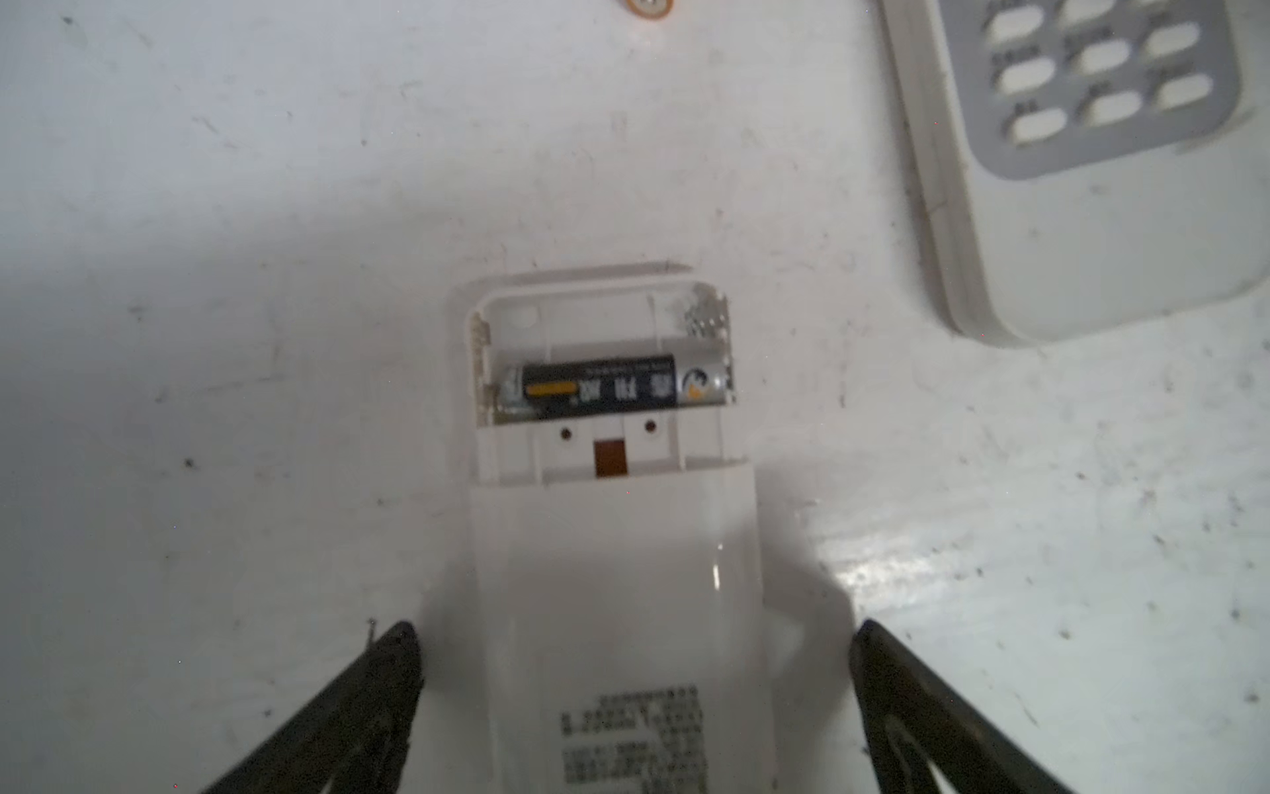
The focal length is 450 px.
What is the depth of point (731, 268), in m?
0.093
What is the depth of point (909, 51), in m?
0.084
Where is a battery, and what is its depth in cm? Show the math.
Location: (659, 382)
Opposite edges: (498, 394), (729, 376)
Size in the image = √((729 - 498)² + (394 - 376)²) = 232 px
Physical size ≈ 4.7 cm
Depth = focal length × physical size / size in the image = 450 × 4.7 / 232 = 9.1 cm
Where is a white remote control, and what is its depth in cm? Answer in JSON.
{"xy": [1091, 133], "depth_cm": 7.7}
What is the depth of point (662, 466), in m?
0.084
